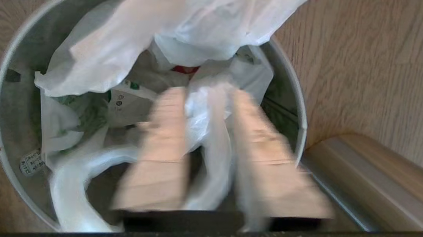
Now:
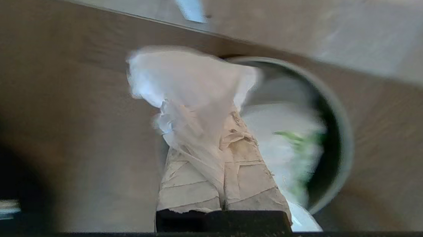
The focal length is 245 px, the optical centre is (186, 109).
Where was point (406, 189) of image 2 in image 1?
[390, 113]
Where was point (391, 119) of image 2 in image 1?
[358, 39]
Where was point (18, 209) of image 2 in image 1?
out of view
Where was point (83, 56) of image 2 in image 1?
out of view
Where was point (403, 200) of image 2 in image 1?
[390, 126]
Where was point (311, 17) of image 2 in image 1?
out of view
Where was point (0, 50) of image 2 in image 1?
out of view
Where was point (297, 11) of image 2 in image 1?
out of view
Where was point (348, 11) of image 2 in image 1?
out of view
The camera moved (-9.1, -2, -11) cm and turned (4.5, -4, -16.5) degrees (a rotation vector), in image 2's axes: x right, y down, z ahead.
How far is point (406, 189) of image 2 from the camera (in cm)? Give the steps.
Match in image 1: (390, 113)
Lens distortion: small
With the camera's turn undone = (390, 113) rotated by (-4.5, 4, 16.5) degrees = (410, 198)
Shift in y = 198 - 189 = 9 px, too small to triangulate
Estimated depth: about 57.6 cm
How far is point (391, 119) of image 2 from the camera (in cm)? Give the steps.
Match in image 1: (358, 39)
Lens distortion: small
With the camera's turn undone = (358, 39) rotated by (-4.5, 4, 16.5) degrees = (393, 112)
Shift in y = 112 - 119 = -7 px, too small to triangulate
Estimated depth: about 55.6 cm
